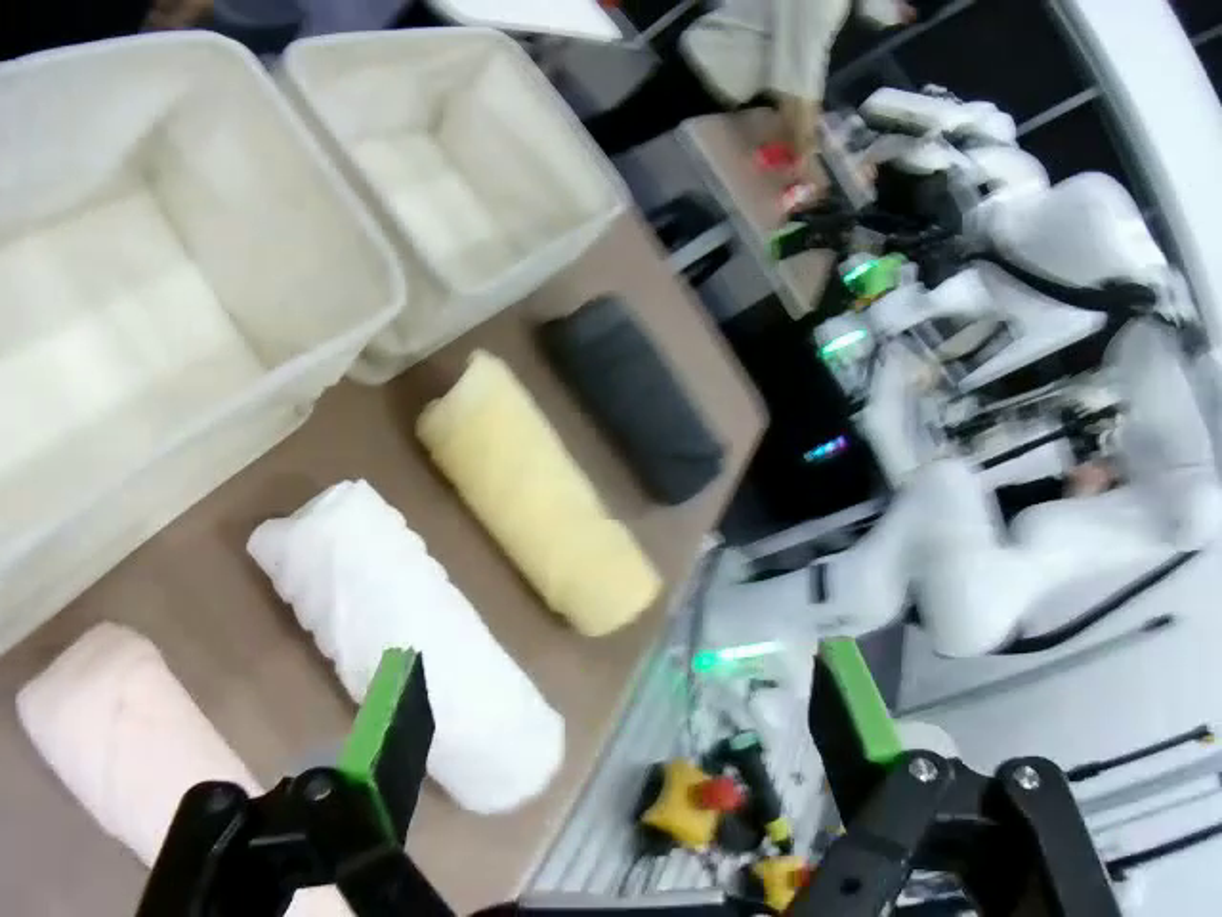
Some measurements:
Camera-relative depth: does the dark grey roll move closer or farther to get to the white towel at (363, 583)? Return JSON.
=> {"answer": "closer"}
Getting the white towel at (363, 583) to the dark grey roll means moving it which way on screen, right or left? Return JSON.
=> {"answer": "right"}
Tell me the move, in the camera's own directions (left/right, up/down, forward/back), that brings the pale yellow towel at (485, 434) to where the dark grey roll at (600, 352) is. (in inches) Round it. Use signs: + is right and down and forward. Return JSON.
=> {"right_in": 3, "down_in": -3, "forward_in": 6}
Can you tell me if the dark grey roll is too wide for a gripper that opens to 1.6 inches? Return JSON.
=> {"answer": true}
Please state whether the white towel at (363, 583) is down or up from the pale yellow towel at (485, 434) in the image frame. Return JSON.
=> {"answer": "down"}
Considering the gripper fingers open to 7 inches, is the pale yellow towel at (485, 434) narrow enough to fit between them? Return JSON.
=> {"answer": true}
